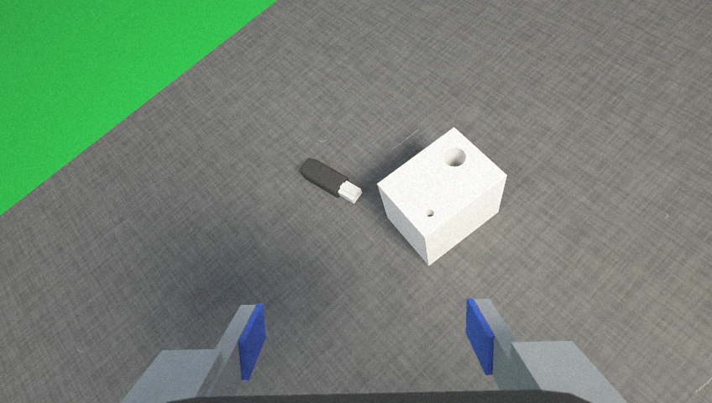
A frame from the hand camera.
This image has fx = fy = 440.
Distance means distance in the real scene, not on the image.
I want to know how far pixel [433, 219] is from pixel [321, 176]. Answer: 11.7cm
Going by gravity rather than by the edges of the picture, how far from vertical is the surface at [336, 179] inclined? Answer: 89°
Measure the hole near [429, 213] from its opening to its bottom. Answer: 0.8cm
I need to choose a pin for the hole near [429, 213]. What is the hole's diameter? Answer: 0.5cm
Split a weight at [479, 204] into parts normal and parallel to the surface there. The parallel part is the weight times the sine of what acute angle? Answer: 90°
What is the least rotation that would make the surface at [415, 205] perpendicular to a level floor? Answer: 90°
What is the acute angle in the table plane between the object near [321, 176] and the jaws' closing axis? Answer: 37°
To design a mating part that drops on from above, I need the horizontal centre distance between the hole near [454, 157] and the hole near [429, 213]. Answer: 4.3cm
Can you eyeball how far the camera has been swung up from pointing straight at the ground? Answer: 28°
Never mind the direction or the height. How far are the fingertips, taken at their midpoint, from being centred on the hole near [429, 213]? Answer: 8.9cm
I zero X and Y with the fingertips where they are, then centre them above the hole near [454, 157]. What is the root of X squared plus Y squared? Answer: 13.1cm
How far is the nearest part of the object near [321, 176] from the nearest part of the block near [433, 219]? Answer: 2.9cm
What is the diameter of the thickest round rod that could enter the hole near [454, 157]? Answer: 1.5cm
